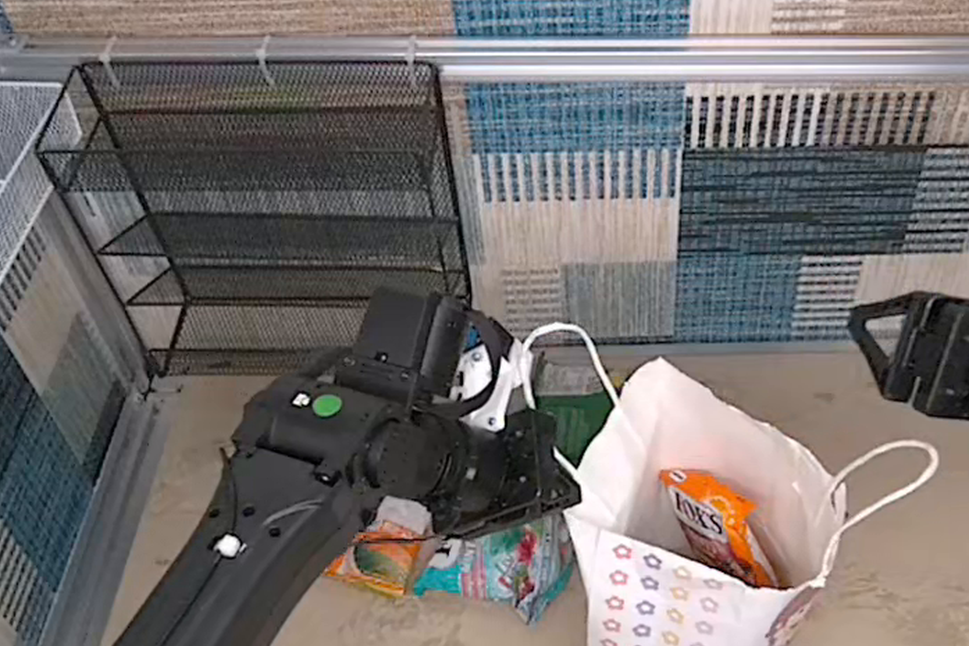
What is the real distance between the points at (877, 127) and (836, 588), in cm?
47.0
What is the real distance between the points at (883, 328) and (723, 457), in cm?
47.2
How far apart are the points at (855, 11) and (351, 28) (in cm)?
46.5
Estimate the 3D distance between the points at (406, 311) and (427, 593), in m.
0.46
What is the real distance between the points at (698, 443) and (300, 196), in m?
0.52
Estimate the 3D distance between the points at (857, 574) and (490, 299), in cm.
51.5
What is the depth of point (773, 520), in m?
0.91
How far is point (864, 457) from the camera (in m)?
0.74
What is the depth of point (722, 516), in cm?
87.4
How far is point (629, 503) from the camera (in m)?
0.84
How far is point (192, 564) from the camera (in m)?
0.50
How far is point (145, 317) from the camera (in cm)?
122.5
